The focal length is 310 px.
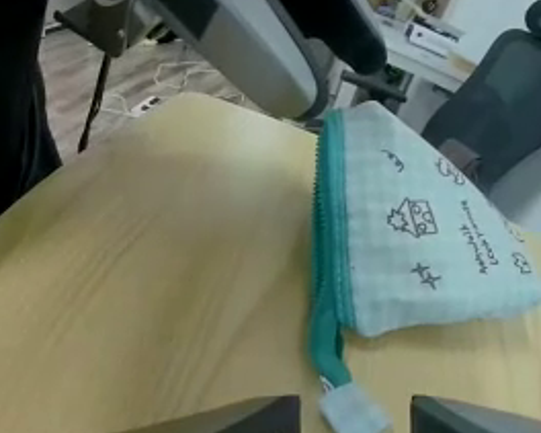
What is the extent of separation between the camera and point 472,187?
0.593ft

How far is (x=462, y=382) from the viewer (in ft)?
0.47

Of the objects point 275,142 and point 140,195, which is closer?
point 140,195

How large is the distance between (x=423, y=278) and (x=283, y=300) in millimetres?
80

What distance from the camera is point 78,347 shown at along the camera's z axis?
0.14 m

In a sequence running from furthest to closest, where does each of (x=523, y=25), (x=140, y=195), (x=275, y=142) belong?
(x=523, y=25)
(x=275, y=142)
(x=140, y=195)

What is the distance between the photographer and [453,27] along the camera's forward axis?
1169 millimetres

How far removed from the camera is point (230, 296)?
170 mm

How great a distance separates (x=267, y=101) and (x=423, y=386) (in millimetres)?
163

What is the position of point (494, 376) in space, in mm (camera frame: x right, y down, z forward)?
(139, 103, 147)

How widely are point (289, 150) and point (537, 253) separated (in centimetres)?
29.1

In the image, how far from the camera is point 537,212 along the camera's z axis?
0.64 metres

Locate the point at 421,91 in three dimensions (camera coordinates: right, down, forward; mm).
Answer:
(601, -541, 1148)

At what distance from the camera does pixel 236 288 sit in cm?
17.5

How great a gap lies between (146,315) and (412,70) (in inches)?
47.53

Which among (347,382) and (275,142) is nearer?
(347,382)

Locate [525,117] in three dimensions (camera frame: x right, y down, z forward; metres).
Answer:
(0.648, -0.282, 0.620)

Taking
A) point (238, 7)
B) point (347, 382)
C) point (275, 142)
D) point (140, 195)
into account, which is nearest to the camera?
point (238, 7)

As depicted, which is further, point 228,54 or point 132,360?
point 132,360

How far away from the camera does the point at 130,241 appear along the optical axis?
0.19 meters

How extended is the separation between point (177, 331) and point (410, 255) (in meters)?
0.13

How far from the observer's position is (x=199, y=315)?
0.523 feet

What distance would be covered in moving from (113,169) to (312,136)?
0.19m
